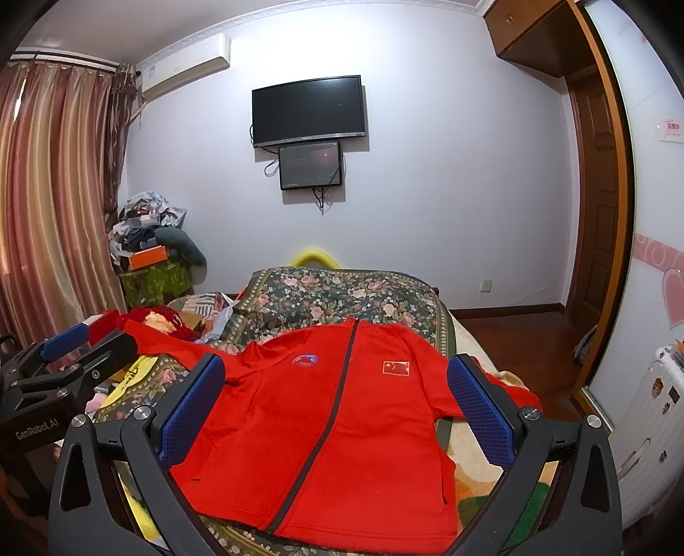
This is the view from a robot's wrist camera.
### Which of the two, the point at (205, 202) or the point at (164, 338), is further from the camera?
the point at (205, 202)

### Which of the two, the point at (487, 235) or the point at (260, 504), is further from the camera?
the point at (487, 235)

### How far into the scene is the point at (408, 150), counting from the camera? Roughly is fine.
It's about 1.5 m away.

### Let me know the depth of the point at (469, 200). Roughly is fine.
Somewhere near 1.5 m.

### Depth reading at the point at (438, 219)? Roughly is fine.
Depth: 1.6 m.

